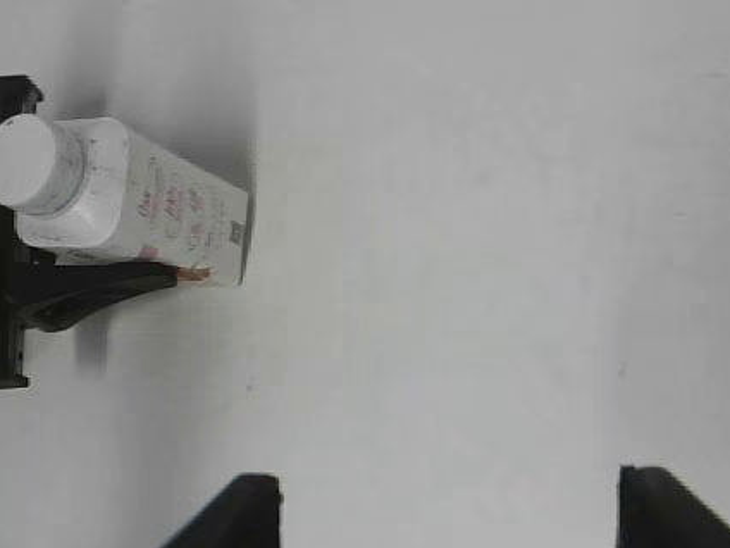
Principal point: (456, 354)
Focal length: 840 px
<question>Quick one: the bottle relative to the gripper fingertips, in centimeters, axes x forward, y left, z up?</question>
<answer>22.8, 14.7, 9.2</answer>
